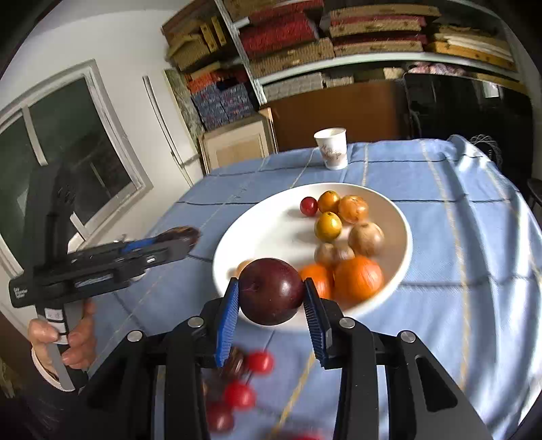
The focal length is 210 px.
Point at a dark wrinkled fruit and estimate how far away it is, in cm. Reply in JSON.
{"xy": [271, 289], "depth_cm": 10.9}
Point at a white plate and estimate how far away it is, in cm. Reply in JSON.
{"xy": [273, 229], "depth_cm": 33.8}
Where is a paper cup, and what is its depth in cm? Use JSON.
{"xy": [330, 139], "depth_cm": 40.4}
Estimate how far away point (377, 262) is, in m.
0.222
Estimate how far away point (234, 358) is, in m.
0.176
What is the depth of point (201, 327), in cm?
7.4
